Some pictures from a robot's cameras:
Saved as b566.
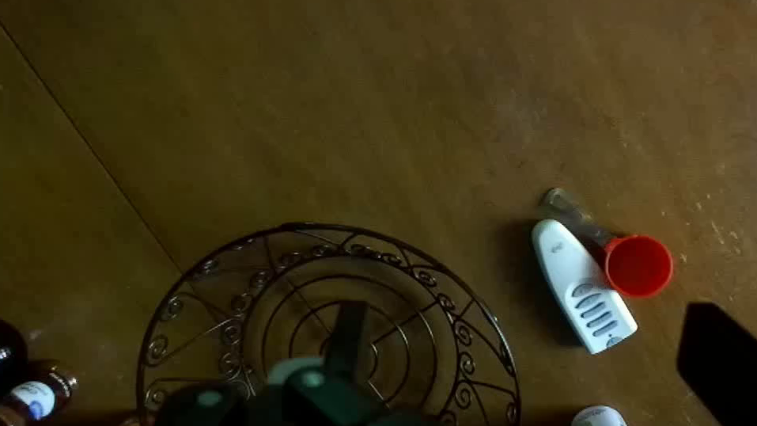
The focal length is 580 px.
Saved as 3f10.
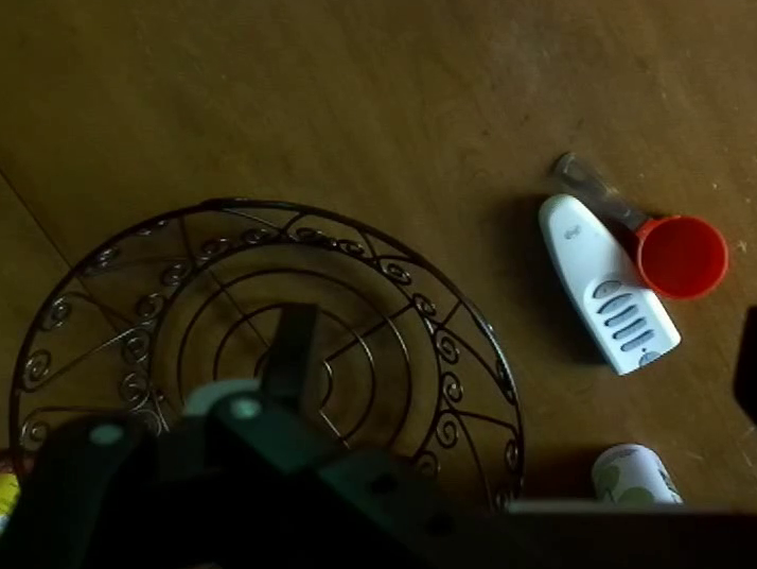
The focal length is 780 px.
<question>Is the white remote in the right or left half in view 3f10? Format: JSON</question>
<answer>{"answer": "right"}</answer>
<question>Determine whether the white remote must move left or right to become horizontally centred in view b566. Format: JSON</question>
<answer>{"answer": "left"}</answer>
